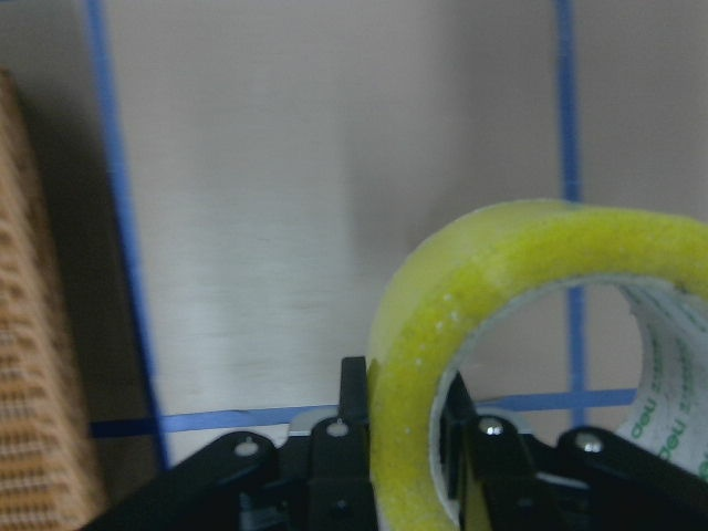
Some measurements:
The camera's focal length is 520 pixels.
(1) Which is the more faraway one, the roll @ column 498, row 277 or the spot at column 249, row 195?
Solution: spot at column 249, row 195
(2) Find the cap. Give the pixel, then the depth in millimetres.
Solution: Can't see any cap
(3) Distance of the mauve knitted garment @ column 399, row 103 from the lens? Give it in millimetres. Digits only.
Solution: No mauve knitted garment visible
